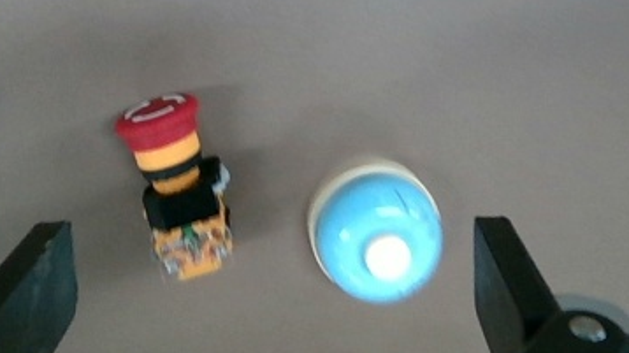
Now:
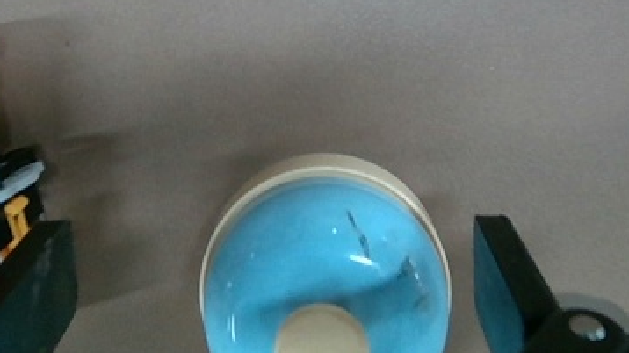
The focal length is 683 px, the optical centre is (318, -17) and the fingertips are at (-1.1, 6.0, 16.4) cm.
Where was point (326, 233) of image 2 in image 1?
[387, 202]
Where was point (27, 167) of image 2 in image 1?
[220, 168]
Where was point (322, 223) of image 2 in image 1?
[385, 197]
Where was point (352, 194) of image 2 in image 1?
[396, 182]
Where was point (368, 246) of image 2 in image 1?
[407, 208]
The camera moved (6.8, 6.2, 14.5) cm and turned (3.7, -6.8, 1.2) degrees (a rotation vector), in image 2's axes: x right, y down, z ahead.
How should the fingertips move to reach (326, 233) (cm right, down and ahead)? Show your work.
Same point in image 1: (387, 202)
Lens distortion: small
Corrected for the turn = (387, 202) rotated by (-3.7, 6.8, -1.2) degrees = (478, 254)
Disparity in x = 478 - 326 = 152 px
Pixels from centre = 478 - 318 = 160 px
Depth = (focal length × move right - pixels from centre × move ahead) / disparity = (683 × 6.8 - 160 × 14.5) / 152 = (4644.4 - 2320) / 152 = 2324.4 / 152 = 15.3 cm
Right of the camera = (x - centre x) × depth / focal length = (326 - 318) × 15.3 / 683 = 0.2 cm
Down from the camera = (y - centre y) × depth / focal length = (233 - (-17)) × 15.3 / 683 = 5.6 cm
Offset = (right, down, depth) - fingertips = (0.2, 5.6, 15.3) - (-1.1, 6.0, 16.4) = (1.3, -0.4, -1.1) cm
If I closed now, would that point be between the fingertips? yes
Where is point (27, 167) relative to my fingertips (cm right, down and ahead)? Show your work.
Same point in image 1: (220, 168)
Lens distortion: small
Corrected for the turn = (220, 168) rotated by (-3.7, 6.8, -1.2) degrees = (305, 215)
Disparity in x = 305 - 27 = 278 px
Pixels from centre = 305 - 318 = -13 px
Depth = (focal length × move right - pixels from centre × move ahead) / disparity = (683 × 6.8 - (-13) × 14.5) / 278 = (4644.4 - (-188.5)) / 278 = 4832.9 / 278 = 17.4 cm
Right of the camera = (x - centre x) × depth / focal length = (27 - 318) × 17.4 / 683 = -7.4 cm
Down from the camera = (y - centre y) × depth / focal length = (167 - (-17)) × 17.4 / 683 = 4.7 cm
Offset = (right, down, depth) - fingertips = (-7.4, 4.7, 17.4) - (-1.1, 6.0, 16.4) = (-6.3, -1.3, 1.0) cm
If I closed now, would that point be between the fingertips? no
